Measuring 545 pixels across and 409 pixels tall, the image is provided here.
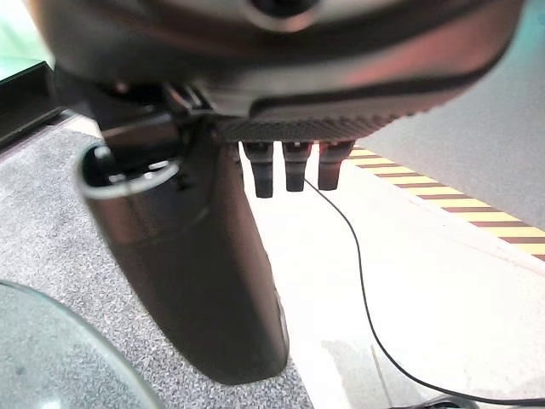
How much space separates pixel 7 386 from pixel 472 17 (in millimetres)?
612

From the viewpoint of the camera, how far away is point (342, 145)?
11.4cm

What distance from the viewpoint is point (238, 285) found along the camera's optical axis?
7.0cm

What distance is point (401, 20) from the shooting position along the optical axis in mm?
42

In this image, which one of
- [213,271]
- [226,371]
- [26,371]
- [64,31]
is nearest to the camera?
[64,31]

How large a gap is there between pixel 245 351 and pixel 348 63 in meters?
0.085

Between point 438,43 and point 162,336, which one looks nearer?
point 438,43

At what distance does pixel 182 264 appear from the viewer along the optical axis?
60mm

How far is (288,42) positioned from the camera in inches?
1.76

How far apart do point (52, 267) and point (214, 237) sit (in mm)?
660

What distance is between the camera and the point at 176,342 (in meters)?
0.075

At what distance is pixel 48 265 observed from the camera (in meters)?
0.545

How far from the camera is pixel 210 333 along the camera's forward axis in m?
0.075

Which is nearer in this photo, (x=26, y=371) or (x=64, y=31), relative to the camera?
(x=64, y=31)

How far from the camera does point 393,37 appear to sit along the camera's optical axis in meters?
0.044

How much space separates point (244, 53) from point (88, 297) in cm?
56.5

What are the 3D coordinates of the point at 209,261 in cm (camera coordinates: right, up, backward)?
(-1.5, -1.2, -6.2)

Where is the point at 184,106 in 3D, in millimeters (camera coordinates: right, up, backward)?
(-17, 21, -52)

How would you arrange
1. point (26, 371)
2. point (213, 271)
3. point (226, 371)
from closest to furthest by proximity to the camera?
point (213, 271) → point (226, 371) → point (26, 371)

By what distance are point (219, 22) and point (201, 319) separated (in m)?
0.067

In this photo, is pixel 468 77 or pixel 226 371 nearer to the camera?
pixel 468 77

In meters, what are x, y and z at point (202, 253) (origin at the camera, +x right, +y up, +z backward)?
(-0.016, -0.010, -0.060)
